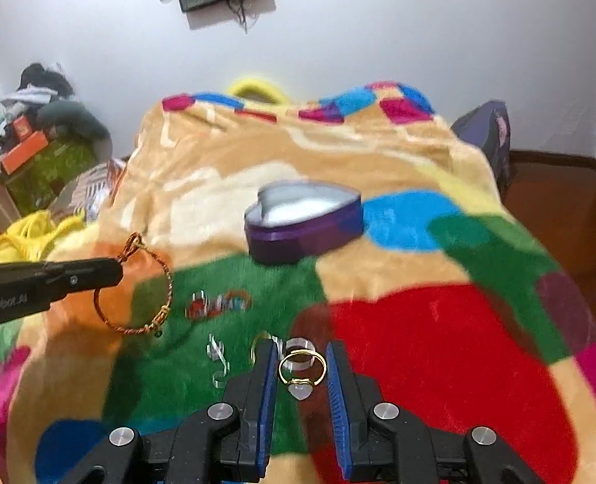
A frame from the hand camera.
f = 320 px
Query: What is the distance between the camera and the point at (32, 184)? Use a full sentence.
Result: From the viewpoint of this photo, the point at (32, 184) is 125.0 centimetres away.
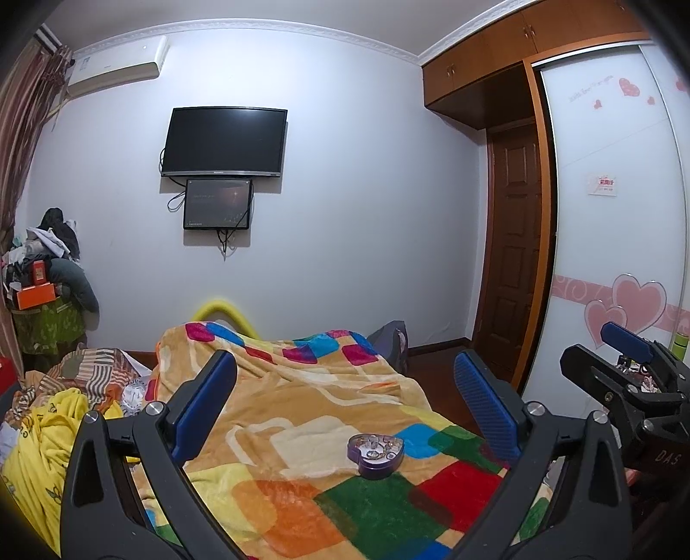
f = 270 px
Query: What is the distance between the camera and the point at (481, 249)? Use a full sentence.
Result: From the viewpoint of this photo, the point at (481, 249) is 208.6 centimetres away.
